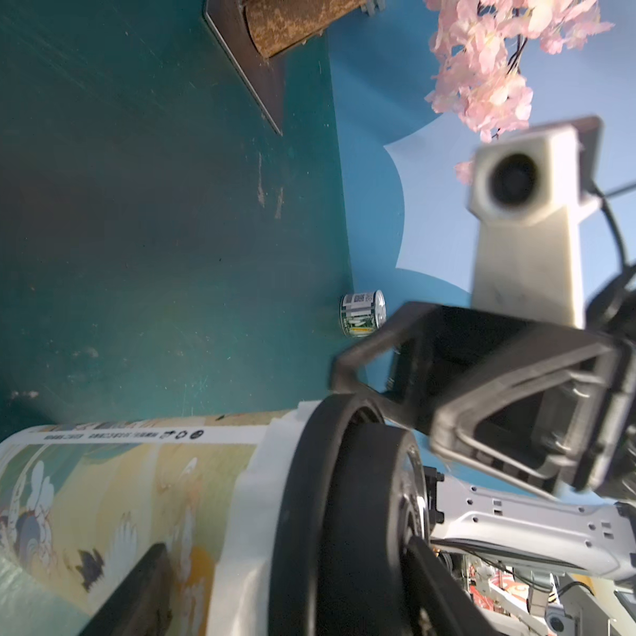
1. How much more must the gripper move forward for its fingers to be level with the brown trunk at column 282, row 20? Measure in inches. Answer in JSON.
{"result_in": 14.7}
